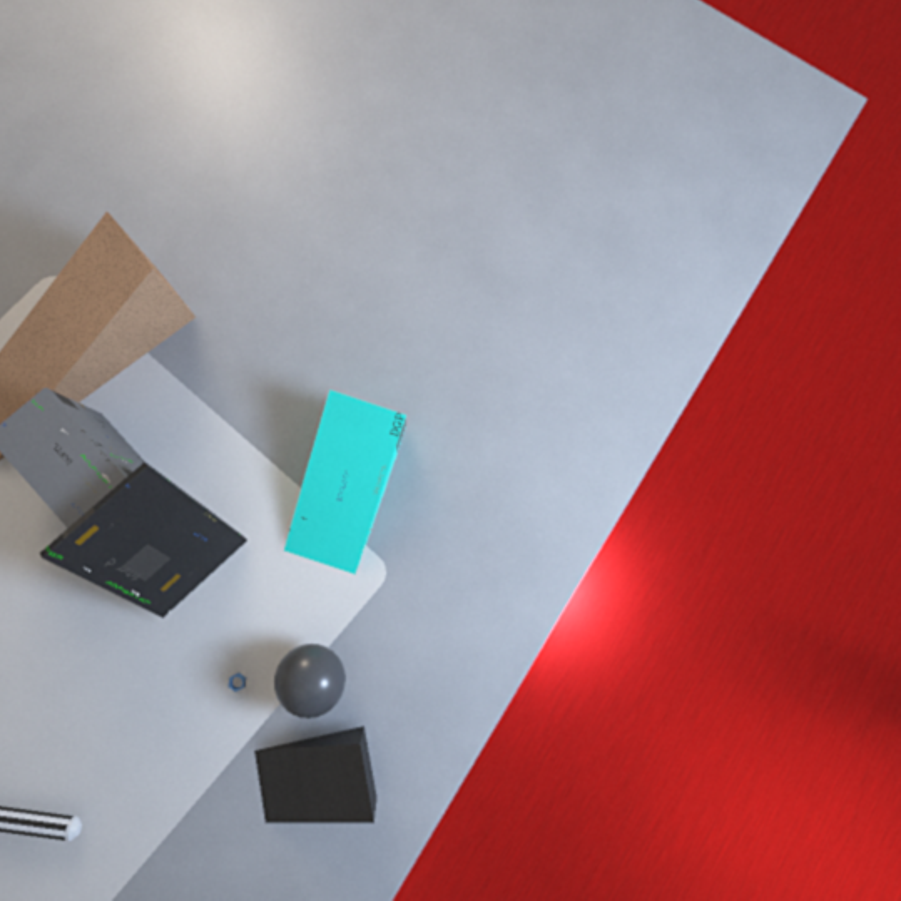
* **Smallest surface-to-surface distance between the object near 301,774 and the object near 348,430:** 3.7 in
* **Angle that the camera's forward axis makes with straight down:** 9°
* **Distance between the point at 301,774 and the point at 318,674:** 2.6 in
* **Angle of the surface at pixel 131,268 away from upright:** 63°
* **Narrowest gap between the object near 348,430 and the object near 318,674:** 1.9 in
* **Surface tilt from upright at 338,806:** 59°
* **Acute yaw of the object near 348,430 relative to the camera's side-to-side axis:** 72°
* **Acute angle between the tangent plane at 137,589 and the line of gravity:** 32°
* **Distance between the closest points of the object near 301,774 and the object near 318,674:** 0.6 in
